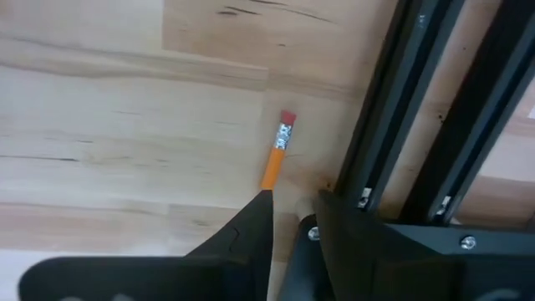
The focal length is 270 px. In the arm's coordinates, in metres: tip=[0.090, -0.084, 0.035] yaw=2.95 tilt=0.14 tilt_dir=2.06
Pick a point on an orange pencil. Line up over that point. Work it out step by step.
Orange pencil: at (287, 115)
Going straight down, the gripper lands at: (280, 144)
Gap right in the image ≈ 0.003 m
Gap up in the image ≈ 0.016 m
Image right, in the arm's axes = (cos(yaw), sin(yaw)) = (cos(2.95), sin(2.95)) = (-0.982, 0.190)
Image up, in the arm's axes = (-sin(yaw), cos(yaw)) = (-0.190, -0.982)
Move = gap right * image right + gap up * image up = 0.003 * (-0.982, 0.190) + 0.016 * (-0.190, -0.982) = (-0.006, -0.015) m
Target = tip + move = (0.090, -0.084) + (-0.006, -0.015) = (0.084, -0.099) m
Distance to move = sqrt((-0.006)^2 + (-0.015)^2) = 0.016 m
Lined up to begin with (within 0.02 m)? 0.016 < 0.02, so yes
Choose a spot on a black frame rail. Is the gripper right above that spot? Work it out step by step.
Black frame rail: at (498, 78)
Going straight down, the gripper lands at: (280, 144)
Gap right in the image ≈ 0.110 m
Gap up in the image ≈ 0.038 m
Image right, in the arm's axes = (cos(yaw), sin(yaw)) = (cos(2.95), sin(2.95)) = (-0.982, 0.190)
Image up, in the arm's axes = (-sin(yaw), cos(yaw)) = (-0.190, -0.982)
Move = gap right * image right + gap up * image up = 0.110 * (-0.982, 0.190) + 0.038 * (-0.190, -0.982) = (-0.115, -0.016) m
Target = tip + move = (0.090, -0.084) + (-0.115, -0.016) = (-0.025, -0.100) m
Distance to move = sqrt((-0.115)^2 + (-0.016)^2) = 0.116 m
Lined up (within 0.02 m)? 0.116 >= 0.02, so no
